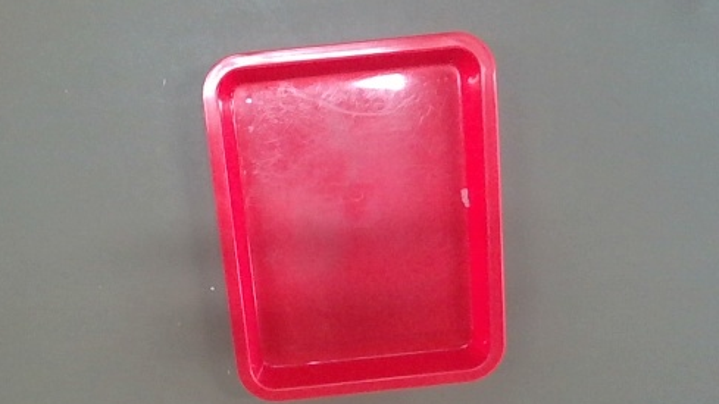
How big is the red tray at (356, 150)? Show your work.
Real span: about 33.1 cm
Opposite edges: (345, 45), (379, 390)
Apparent span = sqrt((379 - 345)^2 + (390 - 45)^2) = 347 px
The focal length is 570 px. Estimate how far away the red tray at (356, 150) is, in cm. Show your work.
Distance from the camera = focal length * real span / apparent span = 570 * 33.1 / 347 = 54.4 cm
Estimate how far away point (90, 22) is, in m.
0.526
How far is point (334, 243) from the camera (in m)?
0.568
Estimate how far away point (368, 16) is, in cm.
52.8
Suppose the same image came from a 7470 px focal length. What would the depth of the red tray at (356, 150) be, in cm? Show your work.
Distance from the camera = focal length * real span / apparent span = 7470 * 33.1 / 347 = 712.6 cm
